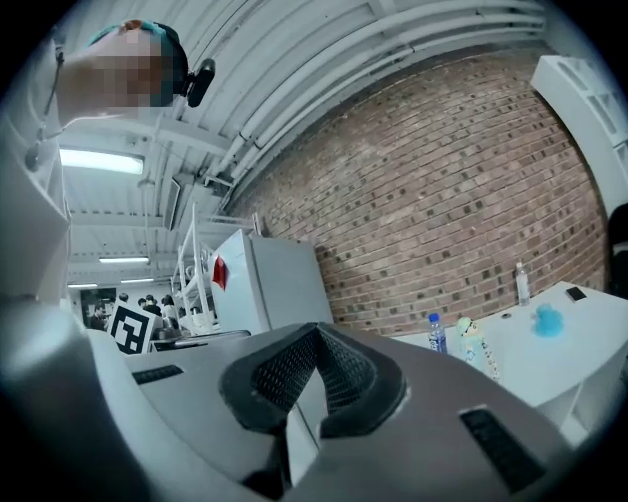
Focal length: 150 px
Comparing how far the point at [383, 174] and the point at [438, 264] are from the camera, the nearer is the point at [438, 264].
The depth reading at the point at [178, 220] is 1.95 meters.
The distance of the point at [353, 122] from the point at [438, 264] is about 1.13 meters.
